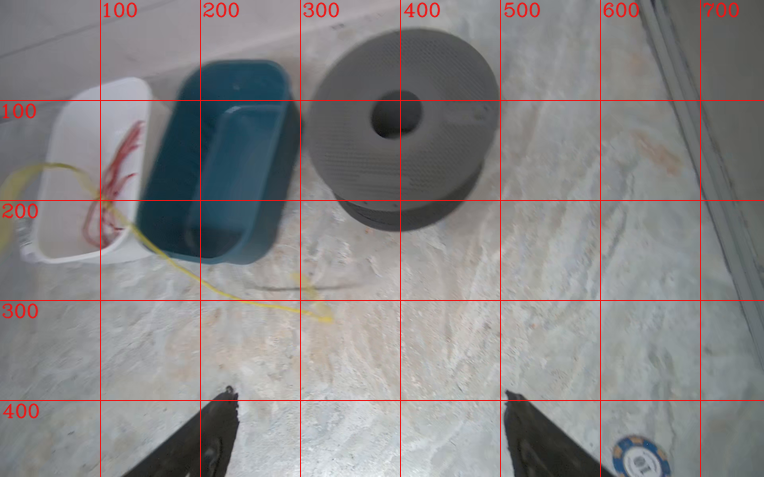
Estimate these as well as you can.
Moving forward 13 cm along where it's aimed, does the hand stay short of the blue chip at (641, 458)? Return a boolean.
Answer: false
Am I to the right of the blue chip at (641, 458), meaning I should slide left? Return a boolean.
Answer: false
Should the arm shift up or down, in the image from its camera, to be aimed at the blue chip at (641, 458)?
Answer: down
